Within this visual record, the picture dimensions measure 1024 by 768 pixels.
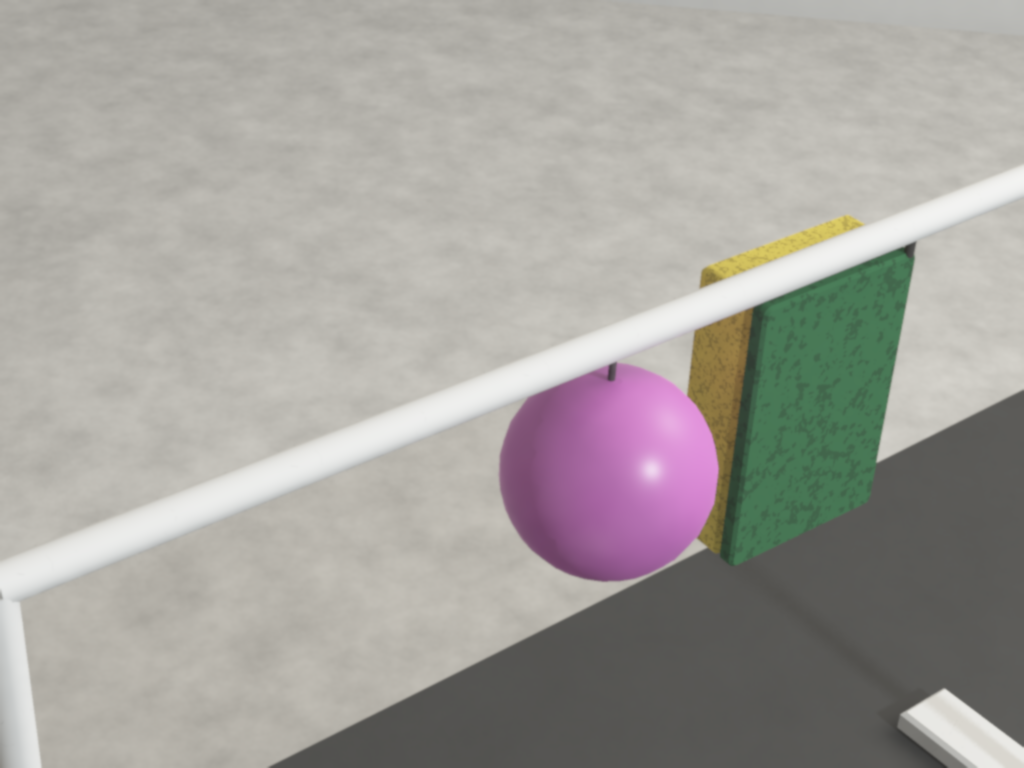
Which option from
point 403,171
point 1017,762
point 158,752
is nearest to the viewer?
point 1017,762

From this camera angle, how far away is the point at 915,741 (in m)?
0.849

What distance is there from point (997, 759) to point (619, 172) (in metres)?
1.848

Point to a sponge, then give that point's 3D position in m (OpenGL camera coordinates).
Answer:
(797, 394), at (0.080, -0.003, -0.524)

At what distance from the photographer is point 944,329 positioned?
7.579ft

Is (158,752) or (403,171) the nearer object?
(158,752)

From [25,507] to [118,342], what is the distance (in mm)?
321

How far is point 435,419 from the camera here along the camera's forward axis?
0.428 m

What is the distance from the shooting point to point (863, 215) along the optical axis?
2546 mm

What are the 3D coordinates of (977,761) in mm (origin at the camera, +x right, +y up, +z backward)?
(206, -167, -826)

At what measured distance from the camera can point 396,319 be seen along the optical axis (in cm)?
226.8

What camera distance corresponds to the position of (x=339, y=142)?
2.651m

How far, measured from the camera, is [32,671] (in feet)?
5.681

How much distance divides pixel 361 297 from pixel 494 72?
0.695 meters

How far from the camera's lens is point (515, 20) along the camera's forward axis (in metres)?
3.041

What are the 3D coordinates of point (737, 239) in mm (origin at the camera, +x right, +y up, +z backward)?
(299, 192, -2473)

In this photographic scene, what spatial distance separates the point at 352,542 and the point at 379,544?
0.028 meters

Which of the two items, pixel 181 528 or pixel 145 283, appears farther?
pixel 145 283
